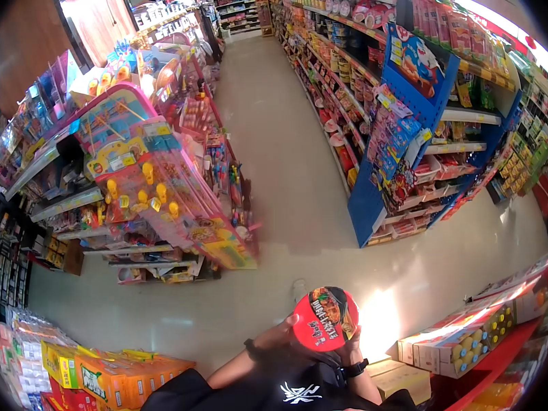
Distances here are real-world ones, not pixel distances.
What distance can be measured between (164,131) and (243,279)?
4.554ft

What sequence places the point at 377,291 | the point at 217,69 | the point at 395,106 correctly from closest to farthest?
the point at 395,106, the point at 377,291, the point at 217,69

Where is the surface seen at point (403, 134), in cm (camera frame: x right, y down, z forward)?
(51.4, -27.4, 67.9)

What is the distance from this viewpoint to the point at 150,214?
2.134 ft

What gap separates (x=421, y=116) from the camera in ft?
1.924

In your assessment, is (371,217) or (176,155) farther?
(371,217)

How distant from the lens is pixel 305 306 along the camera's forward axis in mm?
394

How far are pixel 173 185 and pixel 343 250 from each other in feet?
4.520

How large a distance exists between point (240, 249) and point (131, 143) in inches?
34.88

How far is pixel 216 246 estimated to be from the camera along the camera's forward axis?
3.618 ft

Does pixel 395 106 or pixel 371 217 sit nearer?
pixel 395 106

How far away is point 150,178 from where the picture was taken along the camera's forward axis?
533 millimetres

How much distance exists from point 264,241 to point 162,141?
136.9 cm

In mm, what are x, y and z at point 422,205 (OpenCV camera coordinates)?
(1042, 8, 1202)

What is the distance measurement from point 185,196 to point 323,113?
6.248ft

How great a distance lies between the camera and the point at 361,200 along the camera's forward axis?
135.8 cm

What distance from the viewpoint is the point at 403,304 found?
4.144ft

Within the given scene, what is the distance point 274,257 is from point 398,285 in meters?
1.070

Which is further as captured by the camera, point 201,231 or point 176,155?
point 201,231

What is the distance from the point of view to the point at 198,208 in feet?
2.290

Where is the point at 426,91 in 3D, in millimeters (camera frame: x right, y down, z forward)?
(533, -387, 502)

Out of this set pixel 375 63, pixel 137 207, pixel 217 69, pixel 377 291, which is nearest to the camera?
pixel 137 207

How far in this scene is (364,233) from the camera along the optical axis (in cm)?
140.1
